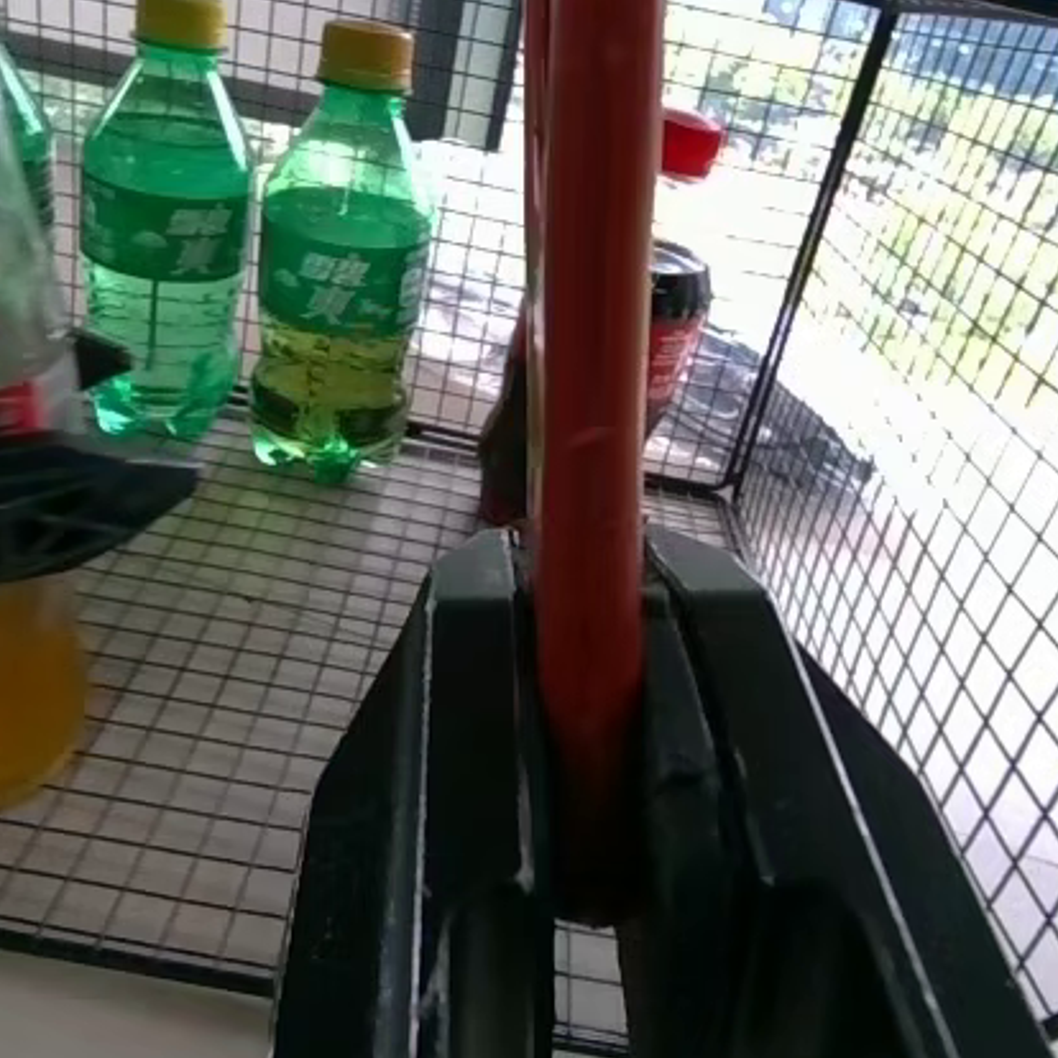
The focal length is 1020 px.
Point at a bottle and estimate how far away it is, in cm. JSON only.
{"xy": [162, 159], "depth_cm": 33.7}
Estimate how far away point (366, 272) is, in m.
0.338
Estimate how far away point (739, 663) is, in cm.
6.7
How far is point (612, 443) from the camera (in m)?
0.063
